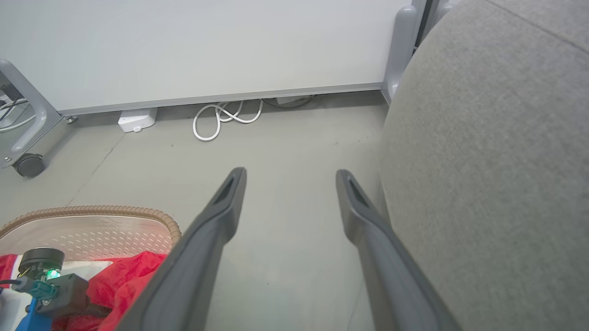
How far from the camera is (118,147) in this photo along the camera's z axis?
0.605 m

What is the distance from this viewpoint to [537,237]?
90 millimetres

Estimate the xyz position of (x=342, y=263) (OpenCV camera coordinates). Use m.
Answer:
(0.081, 0.159, 0.357)

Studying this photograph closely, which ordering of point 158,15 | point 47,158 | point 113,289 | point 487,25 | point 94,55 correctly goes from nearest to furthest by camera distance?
point 487,25
point 113,289
point 158,15
point 94,55
point 47,158

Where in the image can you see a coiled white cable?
(221,117)

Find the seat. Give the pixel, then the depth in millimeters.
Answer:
(496, 161), 116 millimeters

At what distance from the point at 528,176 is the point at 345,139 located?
0.446 metres

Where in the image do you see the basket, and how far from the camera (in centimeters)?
[92, 211], 28.1 centimeters

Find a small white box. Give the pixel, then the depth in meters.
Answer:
(135, 121), 0.633 meters

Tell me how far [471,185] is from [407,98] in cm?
12.8

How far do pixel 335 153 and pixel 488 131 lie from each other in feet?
1.274

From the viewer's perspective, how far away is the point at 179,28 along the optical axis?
1.504 feet

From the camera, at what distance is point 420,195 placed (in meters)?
0.189

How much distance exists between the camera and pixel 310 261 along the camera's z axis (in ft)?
1.195

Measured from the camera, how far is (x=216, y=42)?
47.9cm

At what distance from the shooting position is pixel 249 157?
531mm

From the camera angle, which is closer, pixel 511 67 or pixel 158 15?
pixel 511 67

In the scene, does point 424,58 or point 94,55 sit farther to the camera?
point 94,55

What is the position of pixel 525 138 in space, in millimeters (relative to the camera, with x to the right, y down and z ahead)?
(113, -13, 104)

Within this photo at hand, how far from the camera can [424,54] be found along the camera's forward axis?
0.210 metres

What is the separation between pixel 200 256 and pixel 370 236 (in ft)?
0.170
